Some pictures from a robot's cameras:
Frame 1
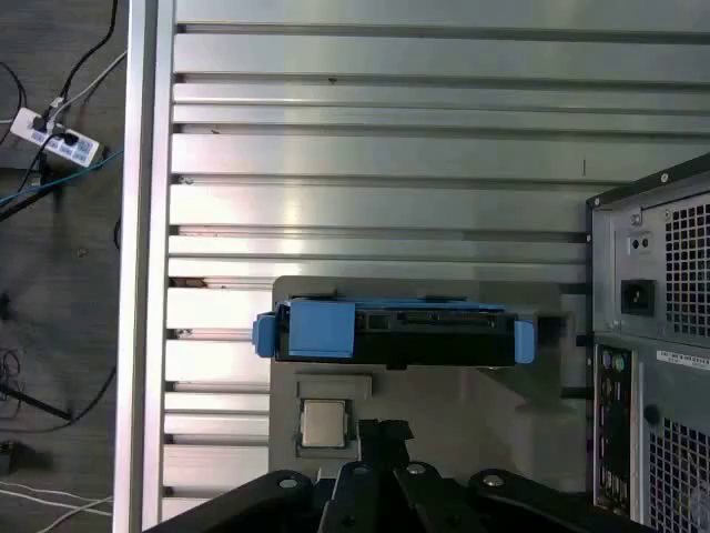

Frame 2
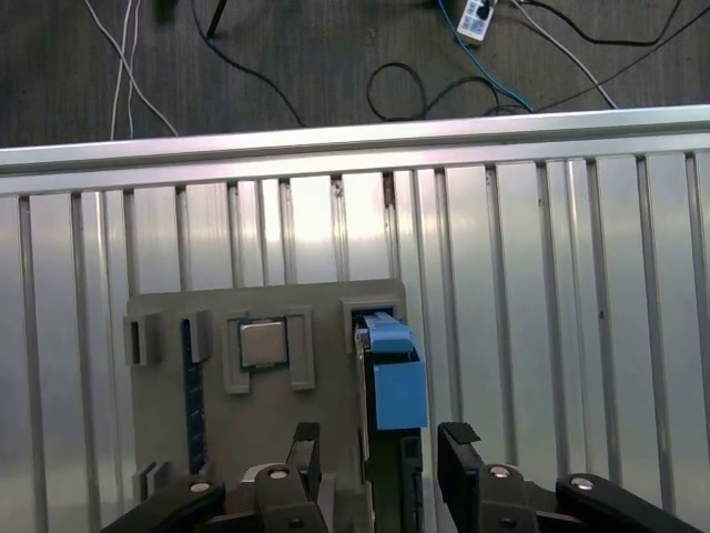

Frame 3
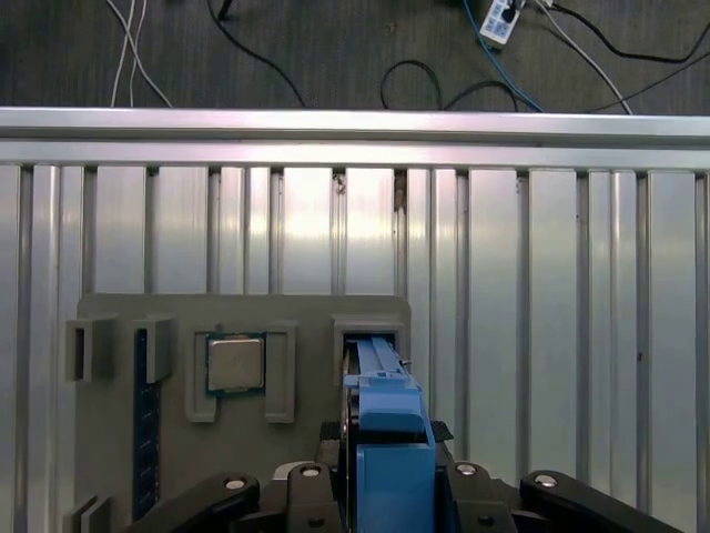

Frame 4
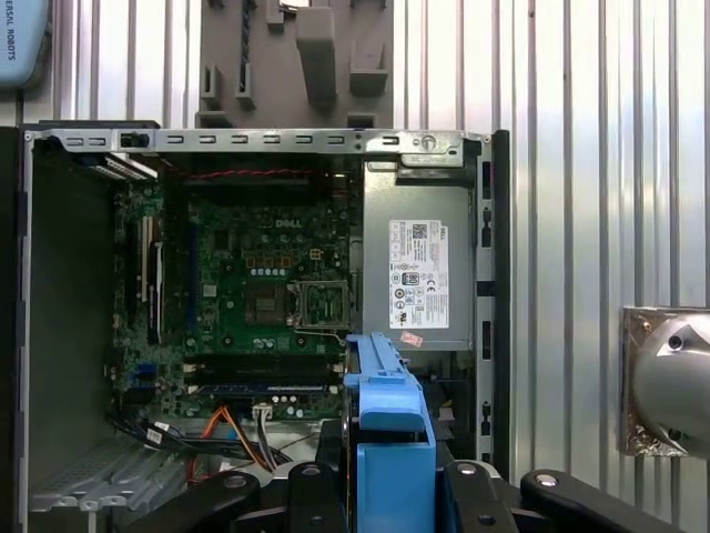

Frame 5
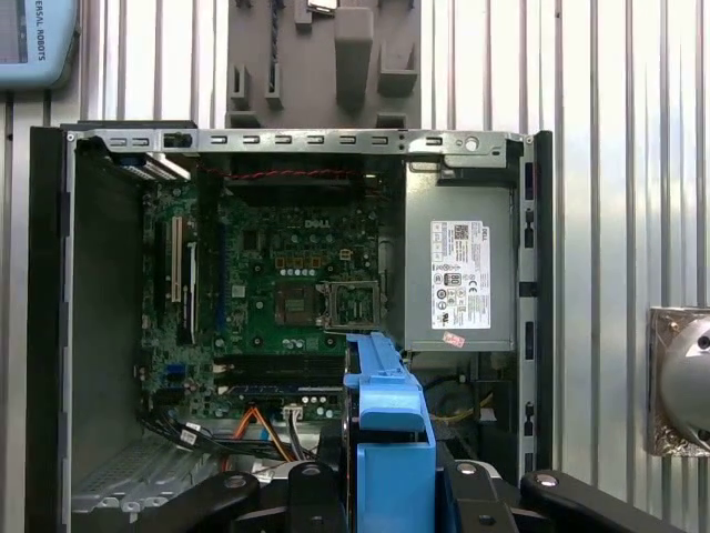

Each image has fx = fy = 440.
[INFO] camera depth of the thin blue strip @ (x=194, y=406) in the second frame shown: 31.1 cm
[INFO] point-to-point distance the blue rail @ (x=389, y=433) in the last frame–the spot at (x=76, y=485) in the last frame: 30.9 cm
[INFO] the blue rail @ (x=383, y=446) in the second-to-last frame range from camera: 12.1 cm
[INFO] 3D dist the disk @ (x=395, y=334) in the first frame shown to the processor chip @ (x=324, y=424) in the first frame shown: 16.4 cm
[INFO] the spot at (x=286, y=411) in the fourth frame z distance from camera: 44.5 cm
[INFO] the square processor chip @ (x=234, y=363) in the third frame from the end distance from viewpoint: 26.3 cm
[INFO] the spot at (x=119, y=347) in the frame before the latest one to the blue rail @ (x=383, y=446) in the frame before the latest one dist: 41.3 cm
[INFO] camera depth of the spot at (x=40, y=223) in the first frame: 117.5 cm
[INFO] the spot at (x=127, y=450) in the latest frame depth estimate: 41.5 cm
